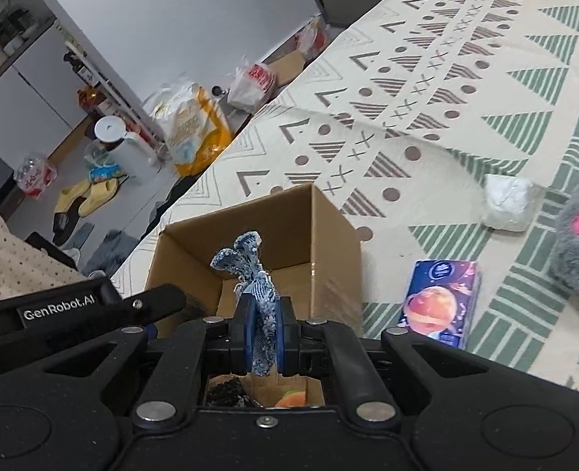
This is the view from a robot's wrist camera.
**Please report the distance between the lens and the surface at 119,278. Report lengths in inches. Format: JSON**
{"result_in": 17.4}

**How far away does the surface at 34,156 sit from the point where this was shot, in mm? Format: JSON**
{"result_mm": 1893}

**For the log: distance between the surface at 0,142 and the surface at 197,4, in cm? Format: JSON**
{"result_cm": 159.5}

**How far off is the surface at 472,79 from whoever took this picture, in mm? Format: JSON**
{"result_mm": 363}

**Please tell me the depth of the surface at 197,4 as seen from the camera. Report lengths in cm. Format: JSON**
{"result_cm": 113.6}

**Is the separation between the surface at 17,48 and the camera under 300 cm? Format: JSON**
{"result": true}

